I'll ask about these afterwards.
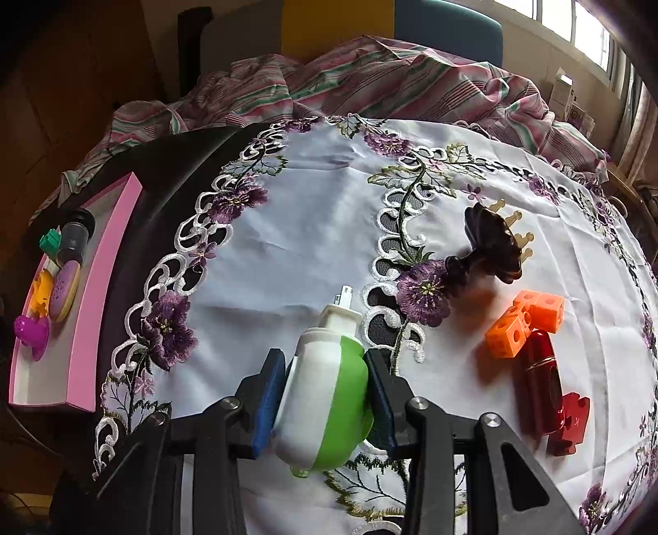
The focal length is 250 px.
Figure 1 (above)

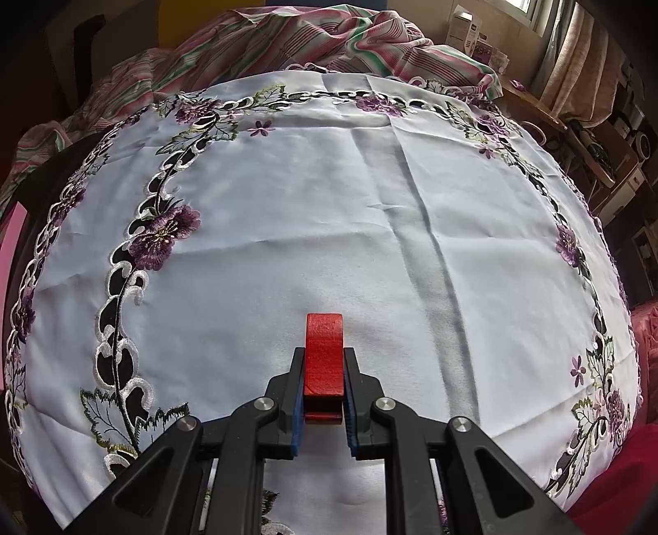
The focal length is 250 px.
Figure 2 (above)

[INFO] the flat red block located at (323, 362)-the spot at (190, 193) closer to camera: the flat red block located at (323, 362)
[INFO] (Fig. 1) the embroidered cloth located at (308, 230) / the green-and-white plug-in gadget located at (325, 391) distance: 14.0 centimetres
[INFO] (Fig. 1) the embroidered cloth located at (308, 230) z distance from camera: 20.2 centimetres
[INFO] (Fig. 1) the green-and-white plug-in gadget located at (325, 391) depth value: 9.2 centimetres
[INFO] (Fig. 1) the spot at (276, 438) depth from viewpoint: 8.5 centimetres
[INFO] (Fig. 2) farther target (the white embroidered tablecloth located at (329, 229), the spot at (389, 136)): the spot at (389, 136)
